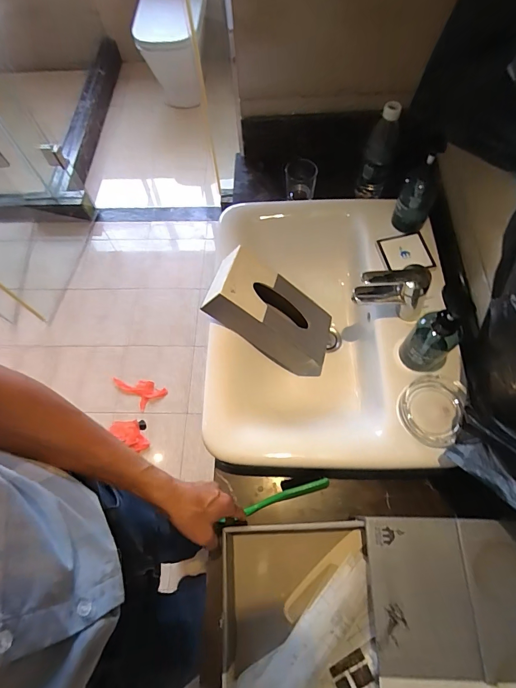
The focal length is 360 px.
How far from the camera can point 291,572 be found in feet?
1.724

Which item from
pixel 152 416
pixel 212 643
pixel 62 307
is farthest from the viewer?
pixel 62 307

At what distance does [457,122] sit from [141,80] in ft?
7.435

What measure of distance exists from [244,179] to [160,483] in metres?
0.799

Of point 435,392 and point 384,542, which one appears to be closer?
point 384,542

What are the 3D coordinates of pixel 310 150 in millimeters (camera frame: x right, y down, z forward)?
(149, -549, 1014)

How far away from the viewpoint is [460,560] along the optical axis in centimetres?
46.9

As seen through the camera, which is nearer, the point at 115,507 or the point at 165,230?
the point at 115,507

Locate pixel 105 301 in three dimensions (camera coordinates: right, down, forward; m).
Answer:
(-0.702, -0.197, 1.640)

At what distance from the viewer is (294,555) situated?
1.749ft

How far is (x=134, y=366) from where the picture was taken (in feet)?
4.996

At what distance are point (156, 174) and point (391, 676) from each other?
2872 mm

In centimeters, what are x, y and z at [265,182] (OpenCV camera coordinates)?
(2.1, -42.1, 92.8)

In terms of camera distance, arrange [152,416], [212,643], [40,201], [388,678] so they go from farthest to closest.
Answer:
1. [40,201]
2. [152,416]
3. [212,643]
4. [388,678]

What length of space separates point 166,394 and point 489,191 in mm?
1231

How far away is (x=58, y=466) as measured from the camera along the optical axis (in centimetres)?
40.8

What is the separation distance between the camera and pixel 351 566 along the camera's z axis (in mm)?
499

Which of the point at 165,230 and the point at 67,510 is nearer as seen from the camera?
the point at 67,510

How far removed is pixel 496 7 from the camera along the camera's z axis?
1.616 ft

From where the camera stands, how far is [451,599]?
454 millimetres

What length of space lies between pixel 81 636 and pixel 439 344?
1.792 ft

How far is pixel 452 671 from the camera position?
0.418 m

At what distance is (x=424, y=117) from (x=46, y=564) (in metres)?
0.876
